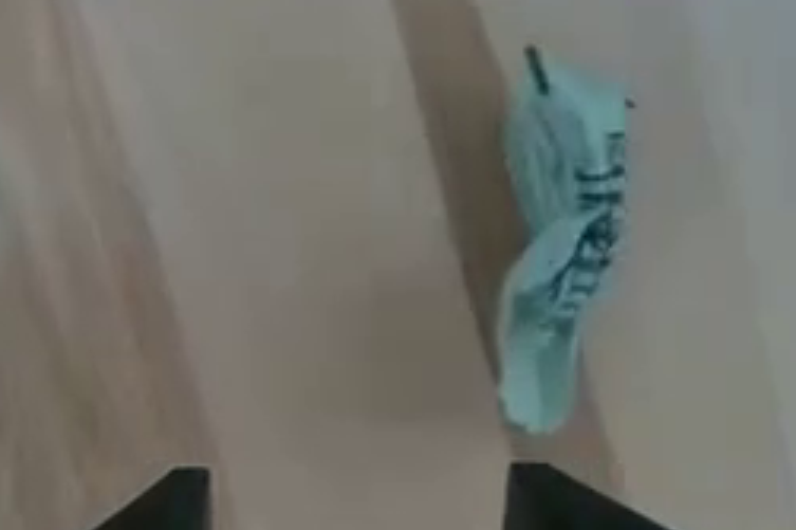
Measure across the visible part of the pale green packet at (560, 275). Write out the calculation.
Actual span ≈ 5.4 cm
Opposite edges: (554, 430), (569, 69)
Span in pixels = √((569 − 554)² + (430 − 69)²) = 361 px
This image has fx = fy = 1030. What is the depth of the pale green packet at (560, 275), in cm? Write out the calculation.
Depth = focal length × actual span / span in pixels = 1030 × 5.4 / 361 = 15.4 cm
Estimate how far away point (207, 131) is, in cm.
15.2
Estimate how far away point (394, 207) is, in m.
0.155
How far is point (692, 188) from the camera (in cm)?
15.7
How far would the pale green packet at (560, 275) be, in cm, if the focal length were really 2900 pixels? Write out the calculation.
Depth = focal length × actual span / span in pixels = 2900 × 5.4 / 361 = 43.4 cm
